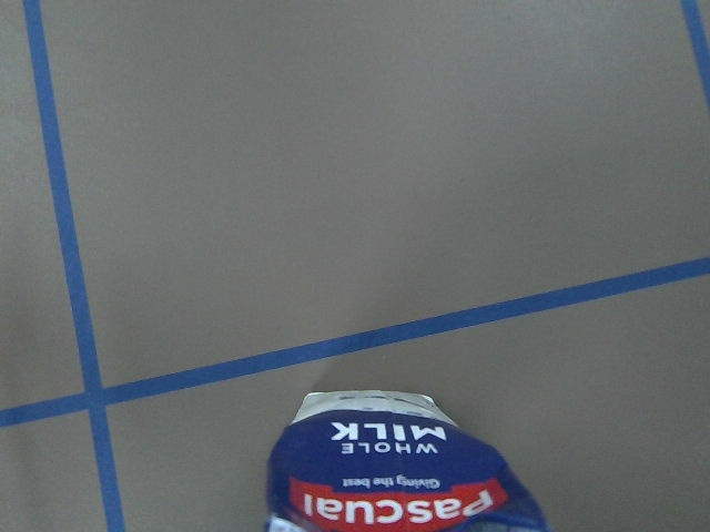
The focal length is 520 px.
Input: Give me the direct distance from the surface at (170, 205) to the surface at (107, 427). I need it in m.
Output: 0.136
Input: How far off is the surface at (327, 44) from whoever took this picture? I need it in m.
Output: 0.319
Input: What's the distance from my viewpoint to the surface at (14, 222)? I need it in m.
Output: 0.310
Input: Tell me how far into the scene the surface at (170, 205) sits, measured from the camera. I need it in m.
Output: 0.311
